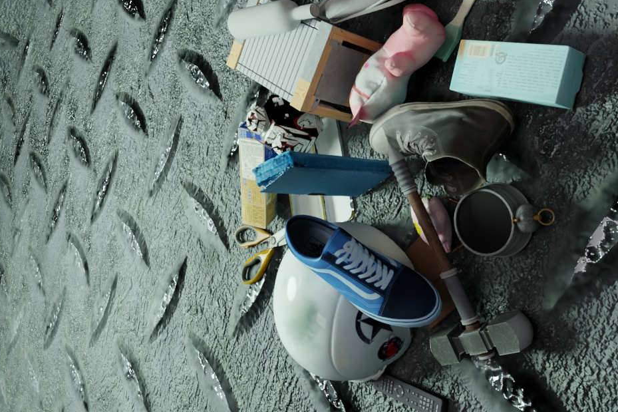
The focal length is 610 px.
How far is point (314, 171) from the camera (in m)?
0.929
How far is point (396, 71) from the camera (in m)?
0.916
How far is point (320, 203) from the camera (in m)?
1.096
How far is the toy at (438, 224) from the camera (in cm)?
90.3
